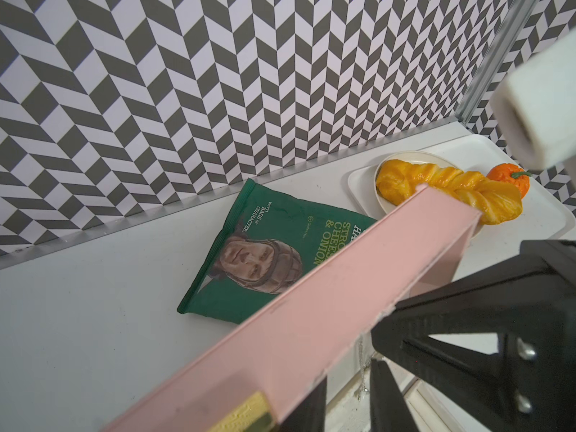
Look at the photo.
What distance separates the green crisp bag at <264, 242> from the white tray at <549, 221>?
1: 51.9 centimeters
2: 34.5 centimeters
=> 1
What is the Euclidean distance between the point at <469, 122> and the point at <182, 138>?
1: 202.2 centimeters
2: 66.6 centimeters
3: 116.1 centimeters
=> 2
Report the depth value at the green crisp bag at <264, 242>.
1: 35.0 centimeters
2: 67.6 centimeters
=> 1
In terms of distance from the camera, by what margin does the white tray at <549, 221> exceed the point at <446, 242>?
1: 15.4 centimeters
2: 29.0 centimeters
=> 2
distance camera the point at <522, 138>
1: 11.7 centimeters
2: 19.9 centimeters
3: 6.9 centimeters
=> 3
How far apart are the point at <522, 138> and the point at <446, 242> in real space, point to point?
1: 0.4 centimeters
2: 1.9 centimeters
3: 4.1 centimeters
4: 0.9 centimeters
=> 3
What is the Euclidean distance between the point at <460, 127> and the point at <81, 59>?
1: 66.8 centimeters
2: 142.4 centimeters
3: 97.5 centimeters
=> 1
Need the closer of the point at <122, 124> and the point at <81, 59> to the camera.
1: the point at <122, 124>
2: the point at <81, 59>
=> 2
